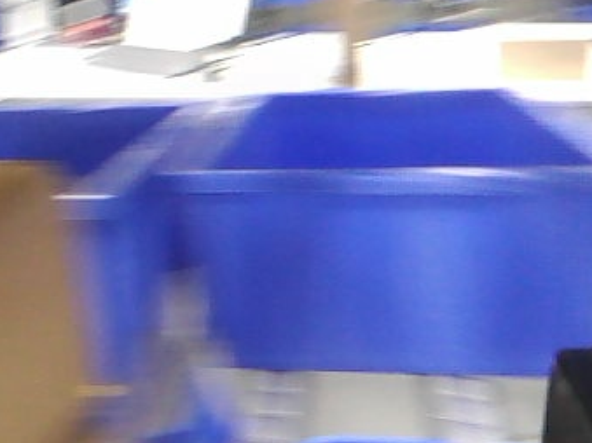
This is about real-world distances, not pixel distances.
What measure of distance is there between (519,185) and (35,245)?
0.346 metres

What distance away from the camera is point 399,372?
637 mm

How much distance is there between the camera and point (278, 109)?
100.2 cm

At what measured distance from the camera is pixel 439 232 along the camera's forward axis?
0.657 metres

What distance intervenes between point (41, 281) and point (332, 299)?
0.282 meters

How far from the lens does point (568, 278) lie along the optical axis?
0.665 m

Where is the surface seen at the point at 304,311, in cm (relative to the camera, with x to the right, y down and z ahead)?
(0.7, 7.1, 69.5)

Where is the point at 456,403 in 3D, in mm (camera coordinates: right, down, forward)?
(106, 121, 595)

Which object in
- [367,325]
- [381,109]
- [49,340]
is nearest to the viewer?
[49,340]

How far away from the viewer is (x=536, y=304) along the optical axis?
0.672 meters

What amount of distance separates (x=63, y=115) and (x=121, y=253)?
401mm

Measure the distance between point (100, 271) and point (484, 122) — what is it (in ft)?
1.656

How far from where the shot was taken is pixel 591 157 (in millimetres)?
674

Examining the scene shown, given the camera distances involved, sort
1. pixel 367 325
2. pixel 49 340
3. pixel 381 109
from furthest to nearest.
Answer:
pixel 381 109 > pixel 367 325 > pixel 49 340

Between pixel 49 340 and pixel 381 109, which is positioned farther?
pixel 381 109

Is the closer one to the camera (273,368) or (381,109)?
(273,368)

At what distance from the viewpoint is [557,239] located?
0.651m

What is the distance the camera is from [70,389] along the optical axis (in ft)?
1.811

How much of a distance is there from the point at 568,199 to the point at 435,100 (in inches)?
14.59

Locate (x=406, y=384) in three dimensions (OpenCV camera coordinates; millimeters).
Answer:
(75, 112, 612)

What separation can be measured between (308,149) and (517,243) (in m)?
0.430

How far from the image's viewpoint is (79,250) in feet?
1.956
